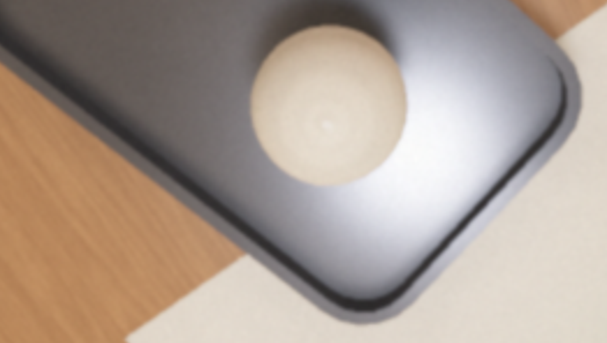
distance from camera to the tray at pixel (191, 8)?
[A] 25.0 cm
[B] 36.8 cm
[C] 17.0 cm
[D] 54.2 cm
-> B
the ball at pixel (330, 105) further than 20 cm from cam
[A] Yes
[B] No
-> A
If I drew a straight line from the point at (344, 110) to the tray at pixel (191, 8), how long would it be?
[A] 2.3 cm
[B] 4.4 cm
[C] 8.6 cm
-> C
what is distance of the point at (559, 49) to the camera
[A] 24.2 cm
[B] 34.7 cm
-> B
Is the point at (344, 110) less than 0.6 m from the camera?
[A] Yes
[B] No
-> A
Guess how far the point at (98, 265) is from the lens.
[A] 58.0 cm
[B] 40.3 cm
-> B
